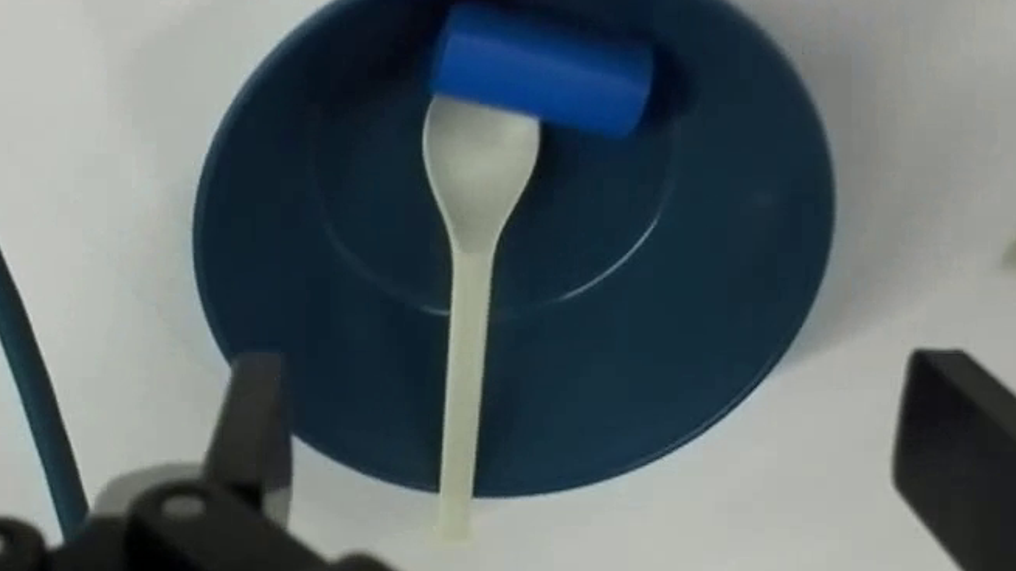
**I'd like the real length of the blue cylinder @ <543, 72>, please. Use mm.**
I'd put the blue cylinder @ <543, 72> at 63 mm.

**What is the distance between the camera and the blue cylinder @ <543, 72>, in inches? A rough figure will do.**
The camera is 13 in from the blue cylinder @ <543, 72>.

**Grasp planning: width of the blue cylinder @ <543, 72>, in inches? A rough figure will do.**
Around 1 in across.

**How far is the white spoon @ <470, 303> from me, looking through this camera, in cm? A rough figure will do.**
Close to 37 cm.

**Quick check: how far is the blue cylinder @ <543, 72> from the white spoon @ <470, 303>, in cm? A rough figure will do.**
That's roughly 8 cm.

